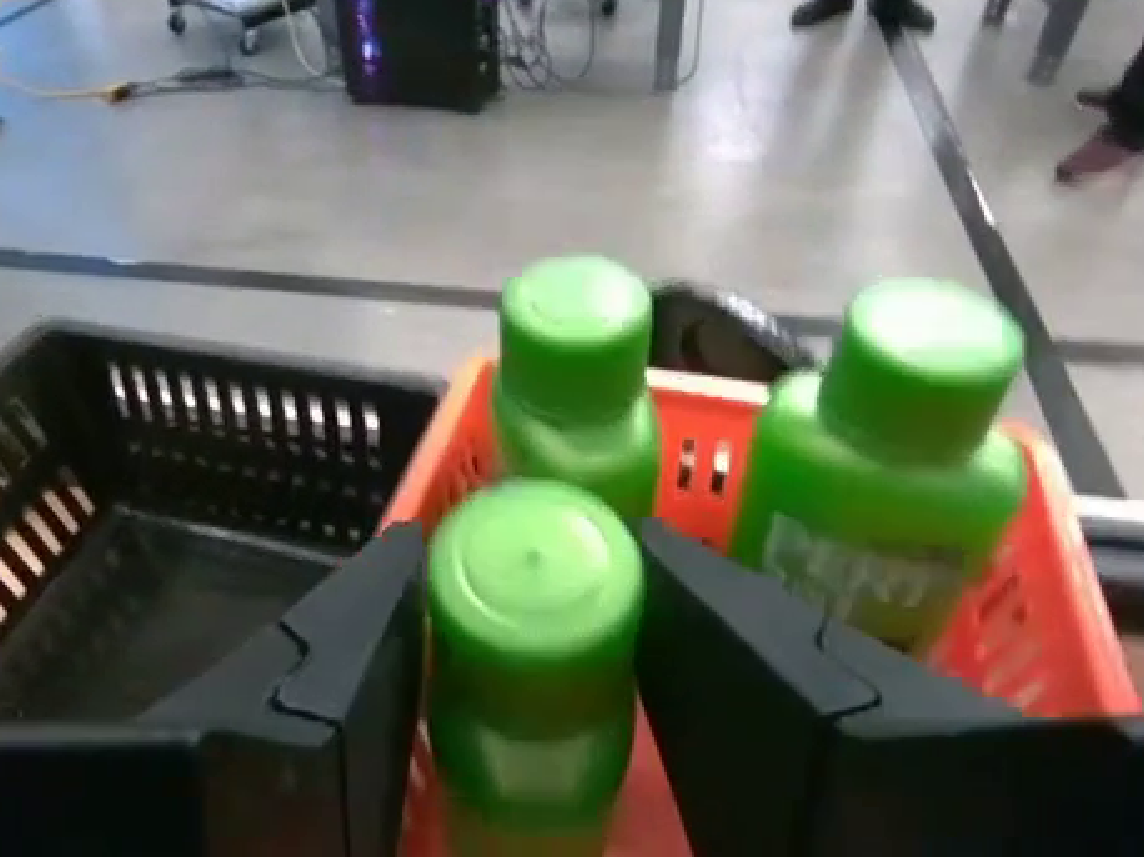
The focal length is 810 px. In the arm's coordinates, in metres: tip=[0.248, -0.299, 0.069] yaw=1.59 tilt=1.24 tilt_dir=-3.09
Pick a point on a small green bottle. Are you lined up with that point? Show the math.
Small green bottle: at (533, 578)
Where the gripper would land if lowered vertically: (534, 544)
Error right in the image ≈ 0.000 m
Error up in the image ≈ -0.017 m
Image right, in the arm's axes = (cos(yaw), sin(yaw)) = (cos(1.59), sin(1.59)) = (-0.019, 1.000)
Image up, in the arm's axes = (-sin(yaw), cos(yaw)) = (-1.000, -0.019)
Move = error right × image right + error up × image up = 0.000 × (-0.019, 1.000) + (-0.017) × (-1.000, -0.019) = (0.017, 0.000) m
Goal = tip + move = (0.248, -0.299) + (0.017, 0.000) = (0.265, -0.299) m
Length of the move = √(0.017² + 0.000²) = 0.017 m
Lined up (within 0.02 m)? 0.017 < 0.02, so yes
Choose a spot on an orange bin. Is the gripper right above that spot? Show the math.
Orange bin: at (1027, 645)
Where the gripper would land if lowered vertically: (534, 544)
Error right in the image ≈ 0.080 m
Error up in the image ≈ 0.003 m
Image right, in the arm's axes = (cos(yaw), sin(yaw)) = (cos(1.59), sin(1.59)) = (-0.019, 1.000)
Image up, in the arm's axes = (-sin(yaw), cos(yaw)) = (-1.000, -0.019)
Move = error right × image right + error up × image up = 0.080 × (-0.019, 1.000) + 0.003 × (-1.000, -0.019) = (-0.005, 0.080) m
Goal = tip + move = (0.248, -0.299) + (-0.005, 0.080) = (0.243, -0.219) m
Length of the move = √((-0.005)² + 0.080²) = 0.080 m
Lined up (within 0.02 m)? 0.080 ≥ 0.02, so no
